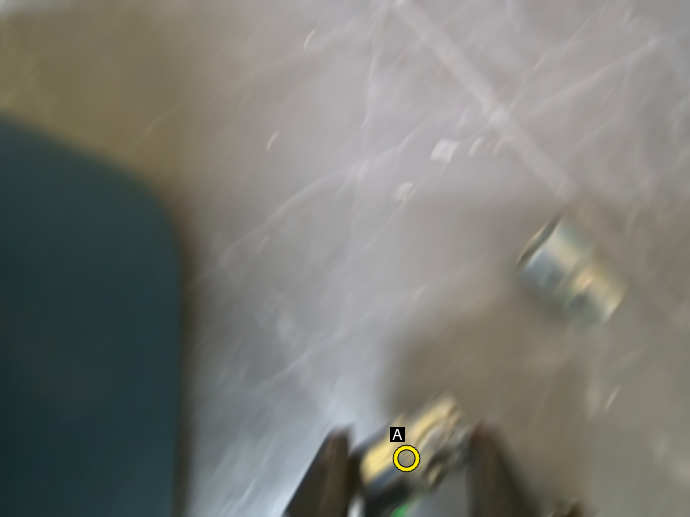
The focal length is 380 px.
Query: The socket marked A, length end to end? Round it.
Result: Looks like 0.03 metres.
